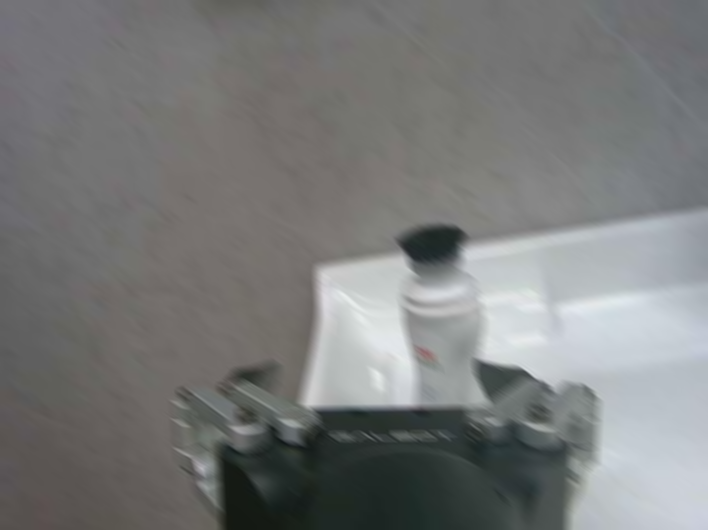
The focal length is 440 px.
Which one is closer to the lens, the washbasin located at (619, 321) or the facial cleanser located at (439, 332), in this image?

the facial cleanser

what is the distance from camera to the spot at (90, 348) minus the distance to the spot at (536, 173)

0.072 m

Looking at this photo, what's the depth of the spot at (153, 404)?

0.494 m

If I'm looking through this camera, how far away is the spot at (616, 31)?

0.354 m

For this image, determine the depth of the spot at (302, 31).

0.357 m

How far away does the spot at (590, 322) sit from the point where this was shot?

0.376 m

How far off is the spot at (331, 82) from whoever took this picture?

0.370 m

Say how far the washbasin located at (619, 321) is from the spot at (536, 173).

0.149 m

